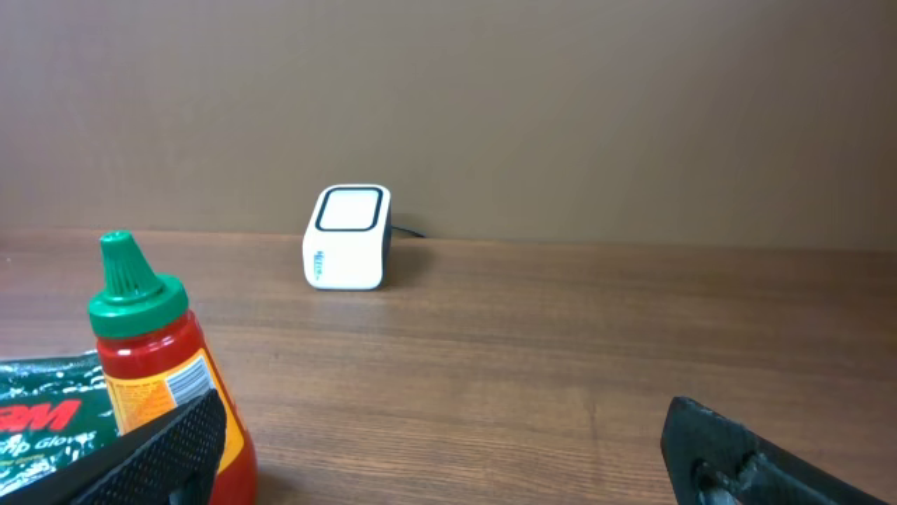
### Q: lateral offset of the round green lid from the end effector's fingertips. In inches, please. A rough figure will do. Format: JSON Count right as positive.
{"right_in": -6}

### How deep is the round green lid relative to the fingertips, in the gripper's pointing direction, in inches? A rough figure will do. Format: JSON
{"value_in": 4}

